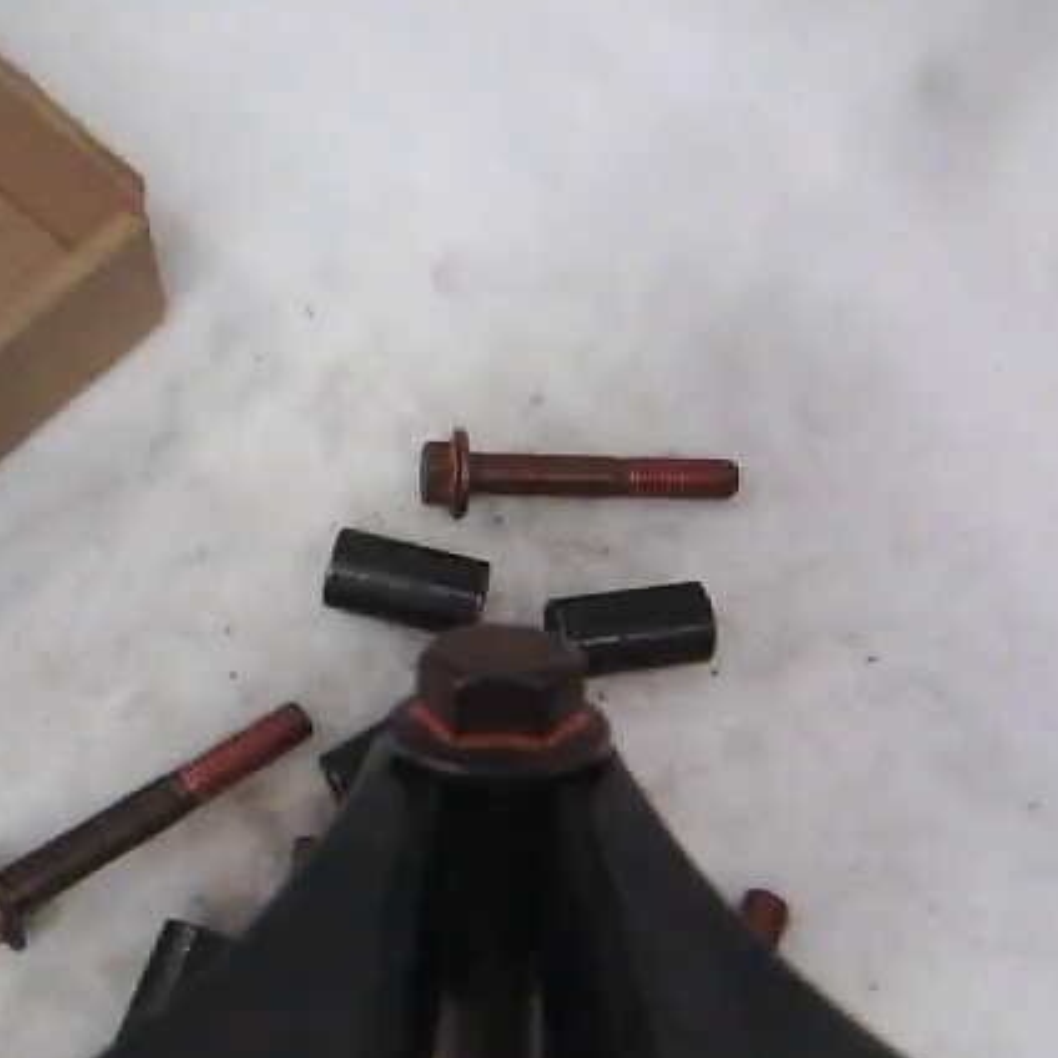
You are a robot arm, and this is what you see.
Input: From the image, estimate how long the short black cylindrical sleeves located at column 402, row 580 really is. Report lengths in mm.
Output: 36 millimetres
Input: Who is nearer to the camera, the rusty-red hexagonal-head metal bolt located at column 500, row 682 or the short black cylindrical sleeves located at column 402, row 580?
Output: the rusty-red hexagonal-head metal bolt
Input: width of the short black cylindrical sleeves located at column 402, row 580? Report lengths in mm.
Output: 18 millimetres
